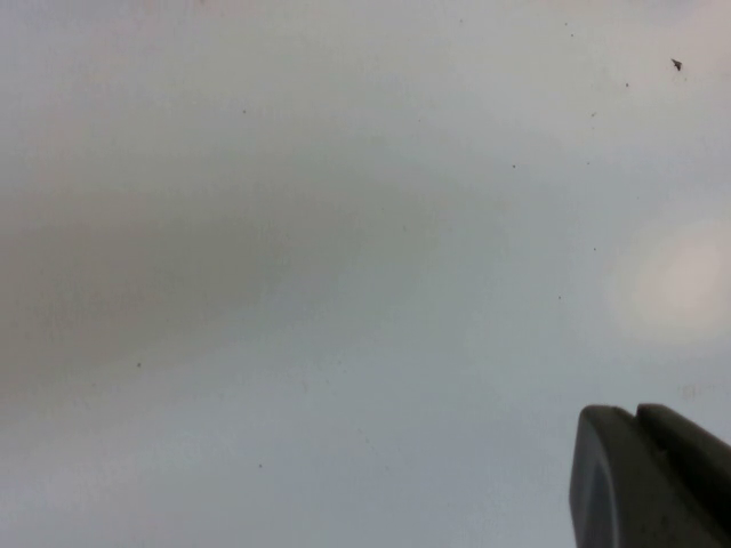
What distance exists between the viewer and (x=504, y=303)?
262 millimetres

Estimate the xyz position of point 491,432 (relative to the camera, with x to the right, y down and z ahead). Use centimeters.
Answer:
(4.4, 5.5, 24.2)

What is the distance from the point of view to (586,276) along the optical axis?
0.933ft

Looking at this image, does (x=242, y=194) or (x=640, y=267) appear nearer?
(x=242, y=194)

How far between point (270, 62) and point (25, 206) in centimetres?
9.8

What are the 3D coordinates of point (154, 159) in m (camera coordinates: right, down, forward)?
(-0.067, -0.037, 0.216)

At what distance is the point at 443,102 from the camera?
10.91 inches

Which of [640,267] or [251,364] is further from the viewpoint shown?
[640,267]

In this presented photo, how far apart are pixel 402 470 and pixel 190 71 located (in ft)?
0.492

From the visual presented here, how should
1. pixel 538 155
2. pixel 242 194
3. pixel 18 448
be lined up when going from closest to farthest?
pixel 18 448 < pixel 242 194 < pixel 538 155

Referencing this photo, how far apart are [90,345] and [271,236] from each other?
0.065 meters

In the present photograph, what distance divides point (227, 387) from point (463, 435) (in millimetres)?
84

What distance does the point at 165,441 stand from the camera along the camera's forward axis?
19.3 centimetres

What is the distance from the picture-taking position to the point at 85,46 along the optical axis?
21.6 cm

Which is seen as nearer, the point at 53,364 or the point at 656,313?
the point at 53,364

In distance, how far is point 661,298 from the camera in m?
0.300

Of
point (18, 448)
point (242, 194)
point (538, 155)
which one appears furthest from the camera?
point (538, 155)

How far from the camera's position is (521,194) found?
0.281 metres

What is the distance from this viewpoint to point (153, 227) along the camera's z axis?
0.210 meters

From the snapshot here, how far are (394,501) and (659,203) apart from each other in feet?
0.621

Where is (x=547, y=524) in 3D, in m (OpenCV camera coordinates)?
(0.063, 0.087, 0.241)

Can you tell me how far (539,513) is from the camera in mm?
241

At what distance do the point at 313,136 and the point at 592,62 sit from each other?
0.510 ft
